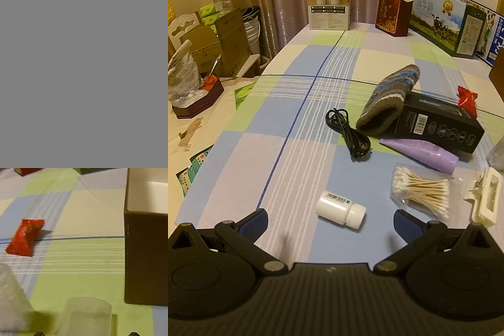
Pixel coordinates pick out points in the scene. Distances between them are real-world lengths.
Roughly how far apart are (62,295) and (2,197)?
1.243 feet

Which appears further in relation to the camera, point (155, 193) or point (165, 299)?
point (155, 193)

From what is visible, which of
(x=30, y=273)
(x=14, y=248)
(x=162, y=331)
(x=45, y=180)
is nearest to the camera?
(x=162, y=331)

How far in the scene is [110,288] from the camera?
0.777 feet

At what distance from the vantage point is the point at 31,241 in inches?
12.42

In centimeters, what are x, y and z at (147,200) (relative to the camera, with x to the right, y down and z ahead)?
(12.2, -10.6, 37.8)

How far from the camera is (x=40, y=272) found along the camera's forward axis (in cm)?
27.1

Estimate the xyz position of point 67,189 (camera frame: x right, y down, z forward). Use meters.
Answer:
(-0.039, -0.149, 0.461)

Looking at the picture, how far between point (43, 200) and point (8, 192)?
0.152m

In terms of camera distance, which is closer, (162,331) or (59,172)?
(162,331)

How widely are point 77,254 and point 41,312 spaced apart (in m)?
0.101

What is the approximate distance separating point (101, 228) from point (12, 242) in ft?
0.471

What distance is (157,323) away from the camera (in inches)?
7.59

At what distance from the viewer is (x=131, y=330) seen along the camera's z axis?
0.192m

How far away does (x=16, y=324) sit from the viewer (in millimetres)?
191

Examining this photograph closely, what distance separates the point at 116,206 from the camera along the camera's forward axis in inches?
14.73

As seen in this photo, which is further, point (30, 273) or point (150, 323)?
point (30, 273)

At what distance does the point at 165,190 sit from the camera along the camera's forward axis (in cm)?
40.5

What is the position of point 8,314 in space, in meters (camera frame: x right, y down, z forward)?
(-0.073, 0.058, 0.177)

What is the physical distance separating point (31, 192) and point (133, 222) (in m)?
0.397

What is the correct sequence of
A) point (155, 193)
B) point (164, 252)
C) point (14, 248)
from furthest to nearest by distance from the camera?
point (155, 193), point (14, 248), point (164, 252)

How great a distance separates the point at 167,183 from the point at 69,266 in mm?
324

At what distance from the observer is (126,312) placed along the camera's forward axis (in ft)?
0.684
